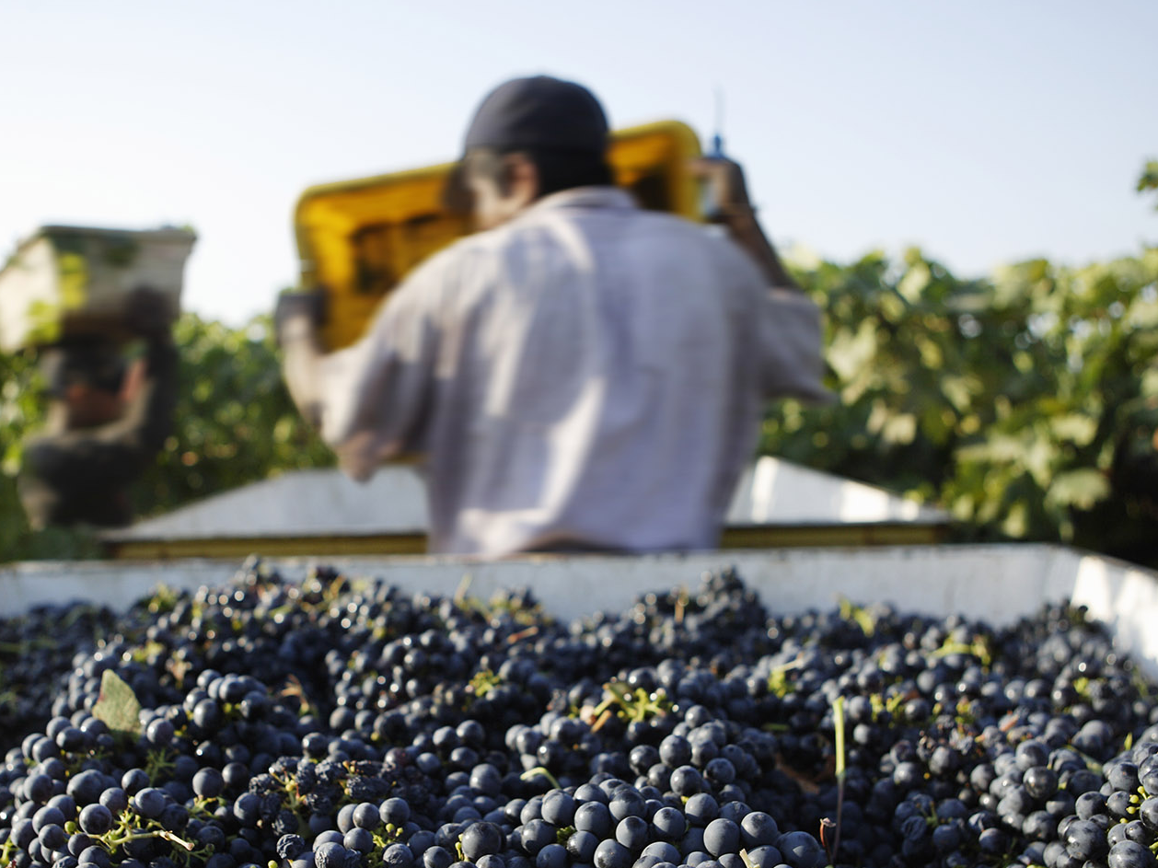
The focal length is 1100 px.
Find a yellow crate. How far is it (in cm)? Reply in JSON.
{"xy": [417, 220], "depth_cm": 161.1}
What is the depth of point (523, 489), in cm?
147.0
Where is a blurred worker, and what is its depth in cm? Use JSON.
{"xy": [568, 347], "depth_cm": 142.8}
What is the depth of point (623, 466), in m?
1.440
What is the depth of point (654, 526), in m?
1.463
